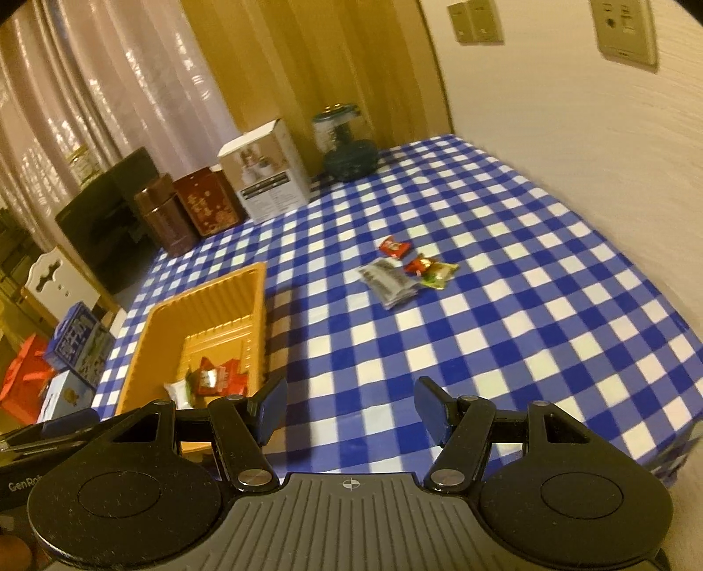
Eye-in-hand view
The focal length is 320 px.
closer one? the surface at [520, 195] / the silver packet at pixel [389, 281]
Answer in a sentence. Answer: Looking at the surface at [520, 195] and the silver packet at pixel [389, 281], the camera sits closer to the silver packet at pixel [389, 281].
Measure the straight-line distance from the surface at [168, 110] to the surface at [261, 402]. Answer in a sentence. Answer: The real-world distance between the surface at [168, 110] and the surface at [261, 402] is approximately 173.4 centimetres.
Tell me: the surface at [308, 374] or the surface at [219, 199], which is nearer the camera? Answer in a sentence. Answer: Of the two, the surface at [308, 374] and the surface at [219, 199], the one nearest the camera is the surface at [308, 374].
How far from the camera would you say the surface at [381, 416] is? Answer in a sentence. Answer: The distance from the camera to the surface at [381, 416] is 29.8 centimetres.
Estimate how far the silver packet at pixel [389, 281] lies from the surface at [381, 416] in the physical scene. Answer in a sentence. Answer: Taking depth into account, the surface at [381, 416] and the silver packet at pixel [389, 281] are 16.5 centimetres apart.
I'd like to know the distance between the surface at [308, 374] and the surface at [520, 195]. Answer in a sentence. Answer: The segment joining the surface at [308, 374] and the surface at [520, 195] has a length of 43.1 centimetres.
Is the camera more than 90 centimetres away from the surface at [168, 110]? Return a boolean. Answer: True
